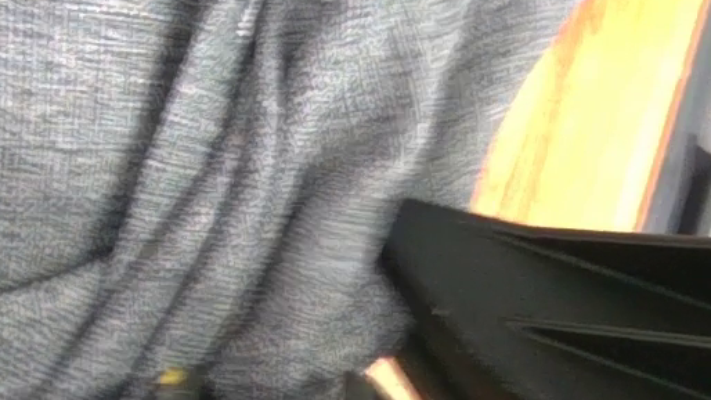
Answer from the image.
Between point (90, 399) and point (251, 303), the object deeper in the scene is point (251, 303).
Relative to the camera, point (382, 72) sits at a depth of 17.1cm.
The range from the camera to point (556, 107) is 24.4cm.
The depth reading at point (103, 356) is 13.8cm.
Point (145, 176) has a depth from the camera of 14.3cm.
